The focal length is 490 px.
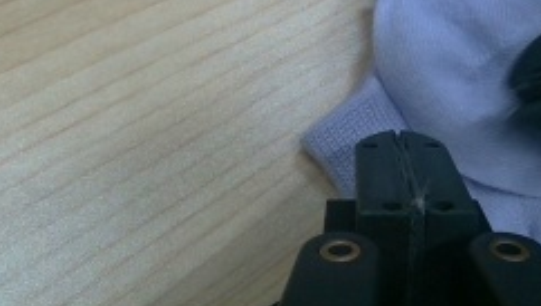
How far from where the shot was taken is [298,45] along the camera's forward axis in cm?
12.7

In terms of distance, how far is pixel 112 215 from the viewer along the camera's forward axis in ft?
0.34

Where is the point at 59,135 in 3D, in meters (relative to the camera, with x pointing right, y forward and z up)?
(-0.044, 0.112, 0.004)

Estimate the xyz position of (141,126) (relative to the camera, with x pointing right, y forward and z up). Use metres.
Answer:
(-0.028, 0.114, 0.006)

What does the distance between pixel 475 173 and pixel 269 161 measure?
0.152ft

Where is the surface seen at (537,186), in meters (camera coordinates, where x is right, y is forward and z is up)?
(0.062, 0.104, -0.008)

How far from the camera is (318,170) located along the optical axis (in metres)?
0.11

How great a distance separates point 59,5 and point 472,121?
10.1 centimetres

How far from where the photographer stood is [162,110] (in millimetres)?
116

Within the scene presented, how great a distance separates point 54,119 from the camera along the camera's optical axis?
0.371 ft

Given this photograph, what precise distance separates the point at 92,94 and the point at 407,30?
0.244ft

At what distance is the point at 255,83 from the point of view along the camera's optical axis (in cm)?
12.1

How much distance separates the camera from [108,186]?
0.11 meters

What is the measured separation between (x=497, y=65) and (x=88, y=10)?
10.0 centimetres

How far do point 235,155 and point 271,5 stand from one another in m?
0.04

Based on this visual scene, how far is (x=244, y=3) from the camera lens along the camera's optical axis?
13.1cm

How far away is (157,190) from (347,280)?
0.198ft

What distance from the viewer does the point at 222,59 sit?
12.3cm
